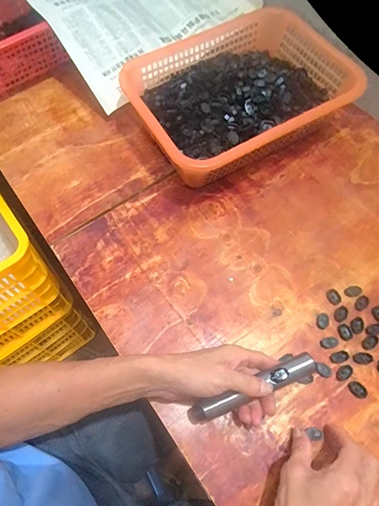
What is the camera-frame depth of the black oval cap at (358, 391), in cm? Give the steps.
Edges: (349, 382), (365, 397)
Physical size across the view: about 2.8 cm
Size in pixels = sqrt((365 - 349)^2 + (397 - 382)^2) = 22 px
Focal length: about 320 px
Distance from the camera = focal length * physical size / size in pixels = 320 * 2.8 / 22 = 40.7 cm
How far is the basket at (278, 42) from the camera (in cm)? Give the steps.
Edges: (153, 140), (337, 48)
Physical size across the view: about 35.1 cm
Size in pixels = sqrt((337 - 153)^2 + (140 - 48)^2) = 206 px
Distance from the camera = focal length * physical size / size in pixels = 320 * 35.1 / 206 = 54.5 cm
